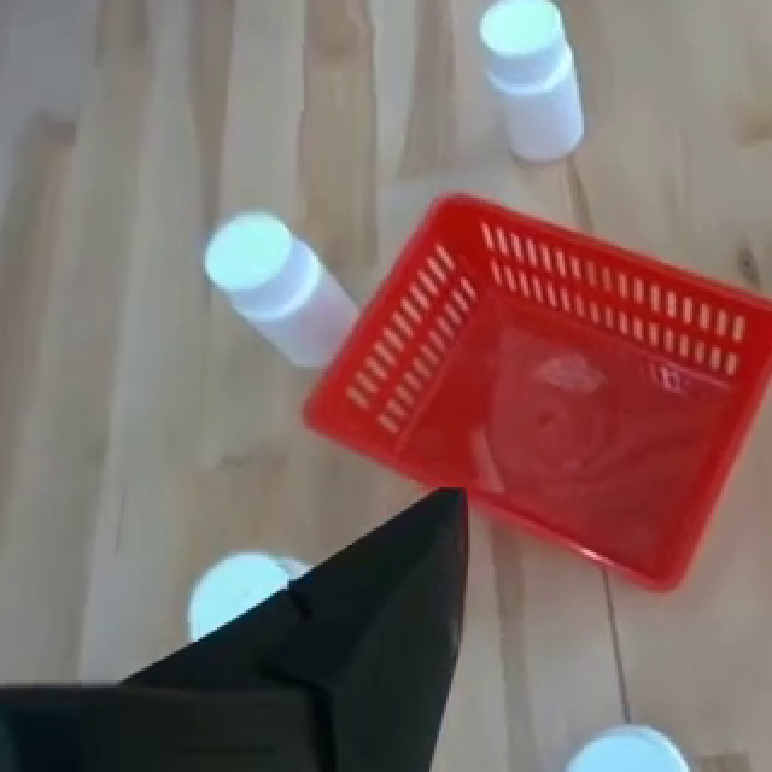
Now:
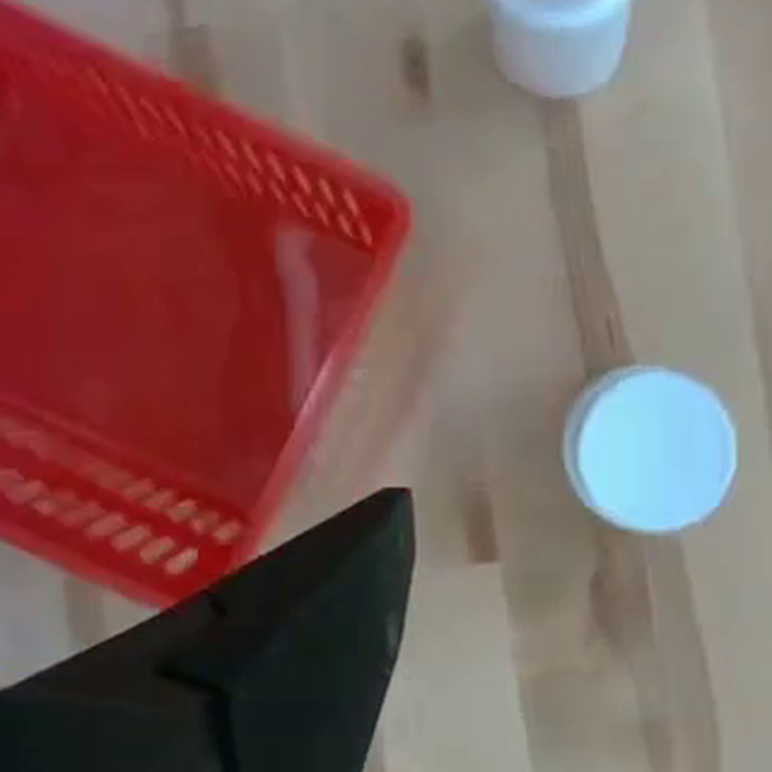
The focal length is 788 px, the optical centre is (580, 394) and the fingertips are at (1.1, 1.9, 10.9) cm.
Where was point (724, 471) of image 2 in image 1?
out of view
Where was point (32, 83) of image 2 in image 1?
[504, 283]
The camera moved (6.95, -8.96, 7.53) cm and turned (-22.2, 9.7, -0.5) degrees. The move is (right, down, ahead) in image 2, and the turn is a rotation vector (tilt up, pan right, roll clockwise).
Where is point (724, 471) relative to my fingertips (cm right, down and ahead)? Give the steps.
Same point in image 1: out of view, so can't triangulate
Estimated depth ≈ 17.3 cm
Right of the camera = (x - centre x) · depth / focal length = (724 - 580) · 17.3 / 788 = 3.2 cm
Down from the camera = (y - centre y) · depth / focal length = (471 - 394) · 17.3 / 788 = 1.7 cm
Offset = (right, down, depth) - fingertips = (3.2, 1.7, 17.3) - (1.1, 1.9, 10.9) = (2.1, -0.2, 6.4) cm
Would the fingertips close on that exact spot? no
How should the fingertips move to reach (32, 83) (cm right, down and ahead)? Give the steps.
Same point in image 1: (504, 283)
Lens distortion: small
With the camera's turn undone = (504, 283) rotated by (22.2, -9.7, 0.5) degrees = (344, -78)
Shift in x = 344 - 32 = 312 px
Pixels from centre = 344 - 580 = -236 px
Depth = (focal length · move right - pixels from centre · move ahead) / shift = (788 · 6.95 - (-236) · 7.53) / 312 = (5476.6 - (-1777.08)) / 312 = 7253.68 / 312 = 23.2 cm
Right of the camera ≈ -16.4 cm
Down from the camera ≈ -9.4 cm
Offset = (right, down, depth) - fingertips = (-16.4, -9.4, 23.2) - (1.1, 1.9, 10.9) = (-17.5, -11.3, 12.3) cm
Would the fingertips close on that exact spot? no
